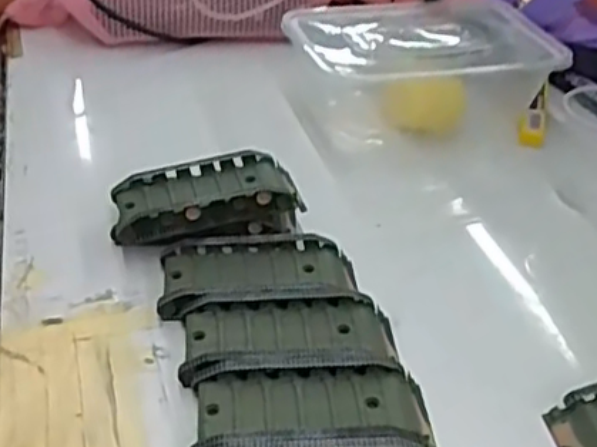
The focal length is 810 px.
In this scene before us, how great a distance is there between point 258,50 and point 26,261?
0.29 meters

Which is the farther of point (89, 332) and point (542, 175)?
point (542, 175)

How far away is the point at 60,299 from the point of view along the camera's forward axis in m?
0.40

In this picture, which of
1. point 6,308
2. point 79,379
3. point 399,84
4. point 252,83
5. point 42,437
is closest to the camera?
point 42,437

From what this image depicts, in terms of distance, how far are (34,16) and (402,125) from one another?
13.14 inches

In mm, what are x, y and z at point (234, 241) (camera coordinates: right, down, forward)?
(-33, 9, 420)

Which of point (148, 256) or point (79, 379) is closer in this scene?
point (79, 379)

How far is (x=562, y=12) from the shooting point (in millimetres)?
568

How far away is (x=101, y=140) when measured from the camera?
55.5cm

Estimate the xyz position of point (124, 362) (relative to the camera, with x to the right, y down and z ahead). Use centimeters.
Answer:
(-7.9, 6.3, 36.6)

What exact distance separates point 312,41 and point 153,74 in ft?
0.47

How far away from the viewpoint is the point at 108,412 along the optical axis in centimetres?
34.0

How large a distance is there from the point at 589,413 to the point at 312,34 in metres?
0.31

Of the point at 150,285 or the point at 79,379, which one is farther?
the point at 150,285

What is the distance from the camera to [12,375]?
35.8cm

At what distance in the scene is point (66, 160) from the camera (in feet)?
1.63

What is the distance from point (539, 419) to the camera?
0.35 meters

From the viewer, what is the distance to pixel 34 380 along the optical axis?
1.159ft

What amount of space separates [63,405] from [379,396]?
0.13 meters

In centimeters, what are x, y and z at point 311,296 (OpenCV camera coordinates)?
(0.6, 3.4, 38.2)

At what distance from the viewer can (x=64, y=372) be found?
0.36 m

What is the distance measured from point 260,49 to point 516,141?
217 mm

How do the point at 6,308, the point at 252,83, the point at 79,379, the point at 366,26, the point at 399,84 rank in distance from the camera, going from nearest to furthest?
the point at 79,379, the point at 6,308, the point at 399,84, the point at 366,26, the point at 252,83
